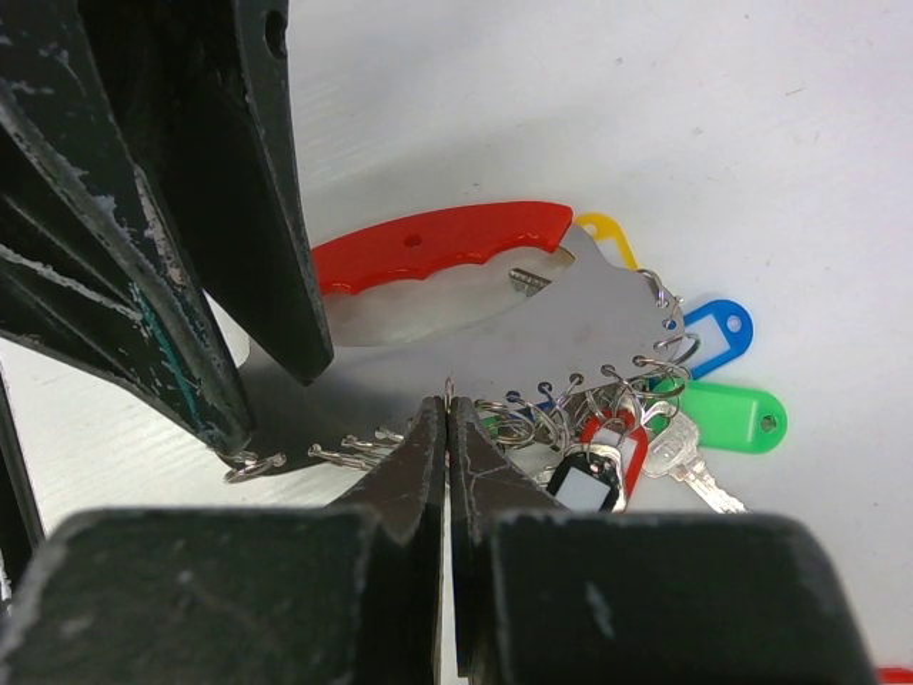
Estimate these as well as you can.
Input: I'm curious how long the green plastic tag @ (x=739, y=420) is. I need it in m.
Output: 0.036
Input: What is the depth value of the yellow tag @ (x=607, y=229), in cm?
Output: 21.0
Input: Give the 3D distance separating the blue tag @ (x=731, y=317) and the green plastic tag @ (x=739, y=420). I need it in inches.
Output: 1.5
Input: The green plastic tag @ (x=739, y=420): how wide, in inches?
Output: 0.8
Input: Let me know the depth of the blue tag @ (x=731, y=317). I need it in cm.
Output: 20.0
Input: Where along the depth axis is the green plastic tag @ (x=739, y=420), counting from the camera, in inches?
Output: 7.5
